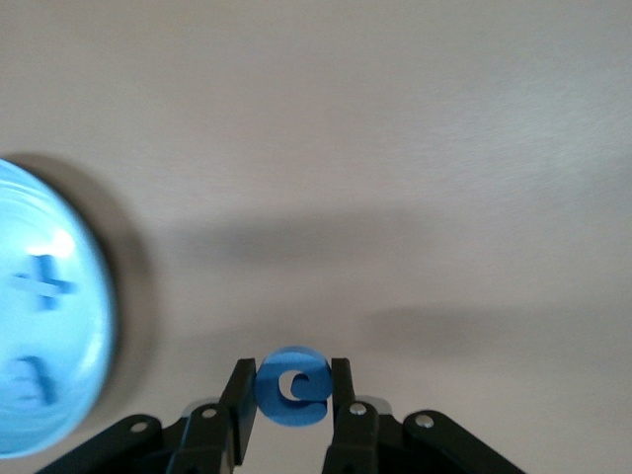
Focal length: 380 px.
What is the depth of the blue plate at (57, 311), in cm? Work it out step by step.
True size ≈ 15.3 cm
Edges: (58, 195), (58, 440)
Apparent size = 440 − 195 = 245 px
Distance from the camera = focal length × true size / apparent size = 380 × 15.3 / 245 = 23.7 cm
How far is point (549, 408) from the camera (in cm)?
20.2
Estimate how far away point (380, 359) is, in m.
0.215
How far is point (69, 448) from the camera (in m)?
0.257
